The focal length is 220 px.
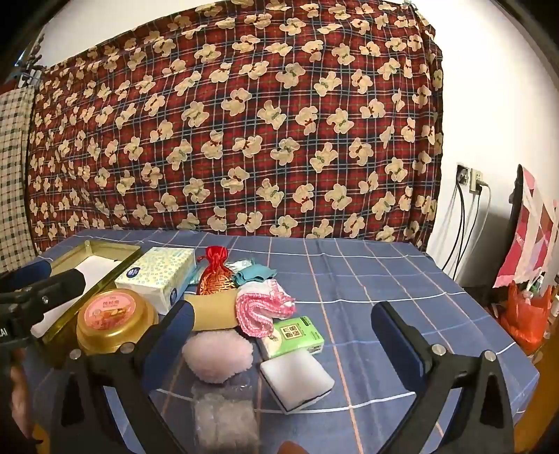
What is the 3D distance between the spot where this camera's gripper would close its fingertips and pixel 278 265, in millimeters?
311

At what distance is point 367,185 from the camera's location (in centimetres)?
54.0

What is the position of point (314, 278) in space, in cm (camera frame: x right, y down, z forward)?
(6.0, 7.1, 39.4)

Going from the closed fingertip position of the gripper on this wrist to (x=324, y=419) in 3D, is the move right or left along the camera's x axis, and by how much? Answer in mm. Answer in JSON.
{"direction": "right", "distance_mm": 38}

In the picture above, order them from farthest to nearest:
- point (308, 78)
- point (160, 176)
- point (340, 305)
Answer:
point (160, 176) > point (308, 78) > point (340, 305)

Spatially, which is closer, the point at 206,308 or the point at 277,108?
the point at 206,308

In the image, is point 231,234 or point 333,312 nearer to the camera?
point 333,312

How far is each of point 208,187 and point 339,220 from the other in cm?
36.8

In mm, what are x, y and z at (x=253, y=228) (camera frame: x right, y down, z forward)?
(-80, -32, 592)

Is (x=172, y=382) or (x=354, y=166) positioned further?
(x=354, y=166)

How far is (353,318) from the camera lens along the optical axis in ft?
0.94

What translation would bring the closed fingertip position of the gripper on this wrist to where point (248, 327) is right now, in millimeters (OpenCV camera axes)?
(-36, 55, 82)

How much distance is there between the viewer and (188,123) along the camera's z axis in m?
0.45

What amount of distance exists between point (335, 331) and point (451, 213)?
0.65m

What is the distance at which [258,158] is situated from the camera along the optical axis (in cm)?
50.8

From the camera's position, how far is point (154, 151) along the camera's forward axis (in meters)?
0.47

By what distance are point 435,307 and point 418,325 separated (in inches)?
2.91

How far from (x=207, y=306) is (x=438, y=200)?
29.00 inches

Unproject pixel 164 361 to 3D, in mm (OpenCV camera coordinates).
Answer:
(-48, 50, 68)

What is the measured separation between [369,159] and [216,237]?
1.501 feet

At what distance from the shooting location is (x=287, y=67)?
401 millimetres

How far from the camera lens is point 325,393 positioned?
16.3cm

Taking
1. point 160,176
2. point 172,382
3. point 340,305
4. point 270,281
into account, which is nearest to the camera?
point 172,382

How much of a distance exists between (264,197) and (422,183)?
1.521 feet

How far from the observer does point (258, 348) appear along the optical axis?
0.751 ft

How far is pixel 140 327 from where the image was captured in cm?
17.9

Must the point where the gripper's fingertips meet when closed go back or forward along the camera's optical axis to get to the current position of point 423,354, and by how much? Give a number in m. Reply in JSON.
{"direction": "back", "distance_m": 0.071}
